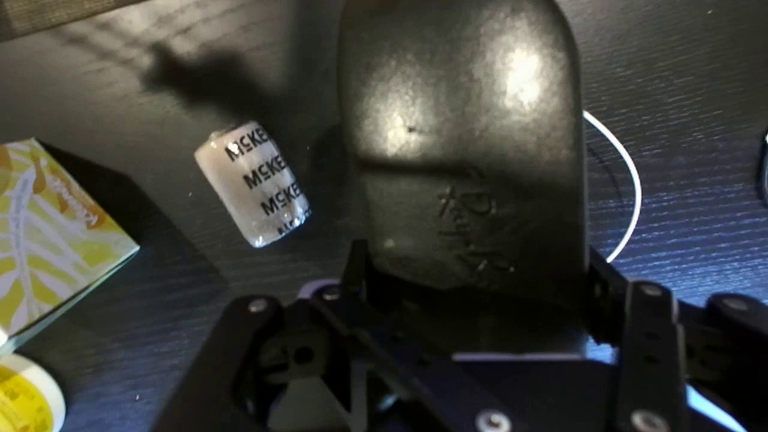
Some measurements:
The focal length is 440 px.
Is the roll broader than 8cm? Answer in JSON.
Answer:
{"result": false}
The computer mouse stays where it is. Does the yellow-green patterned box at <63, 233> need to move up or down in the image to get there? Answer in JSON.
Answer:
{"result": "up"}
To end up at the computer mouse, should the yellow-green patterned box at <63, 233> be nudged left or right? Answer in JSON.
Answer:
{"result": "right"}
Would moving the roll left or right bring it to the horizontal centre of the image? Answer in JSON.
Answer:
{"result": "right"}
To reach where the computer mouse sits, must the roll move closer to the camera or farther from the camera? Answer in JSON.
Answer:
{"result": "closer"}
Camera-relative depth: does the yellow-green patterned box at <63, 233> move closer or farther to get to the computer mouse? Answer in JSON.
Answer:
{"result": "closer"}
